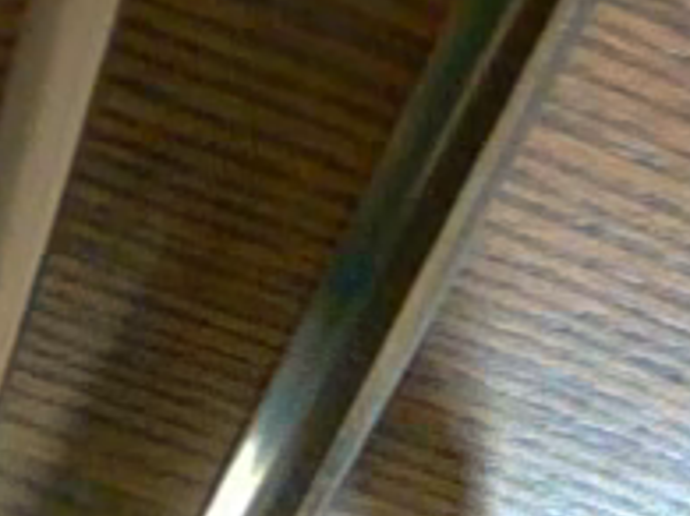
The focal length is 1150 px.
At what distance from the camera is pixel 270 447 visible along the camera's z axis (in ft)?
0.324

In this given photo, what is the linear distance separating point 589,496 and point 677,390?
12 mm

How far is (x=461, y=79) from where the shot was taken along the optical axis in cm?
9.1

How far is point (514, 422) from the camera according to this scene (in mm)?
103

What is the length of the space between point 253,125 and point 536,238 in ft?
0.080

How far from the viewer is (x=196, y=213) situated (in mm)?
90

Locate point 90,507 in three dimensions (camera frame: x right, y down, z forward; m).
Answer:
(-0.022, 0.022, 0.097)

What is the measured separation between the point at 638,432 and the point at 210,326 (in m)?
0.037

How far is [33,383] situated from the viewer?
0.092 metres

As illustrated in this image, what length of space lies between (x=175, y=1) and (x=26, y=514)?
0.045 metres

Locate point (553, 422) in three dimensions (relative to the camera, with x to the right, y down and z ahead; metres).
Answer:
(0.016, 0.014, 0.104)

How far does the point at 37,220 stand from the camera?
0.088 m

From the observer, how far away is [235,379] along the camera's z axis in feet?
0.315

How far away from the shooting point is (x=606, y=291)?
3.95 inches

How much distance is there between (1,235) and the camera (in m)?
0.087

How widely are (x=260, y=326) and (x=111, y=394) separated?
0.013 m

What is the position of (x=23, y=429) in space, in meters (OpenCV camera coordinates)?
(-0.027, 0.015, 0.094)
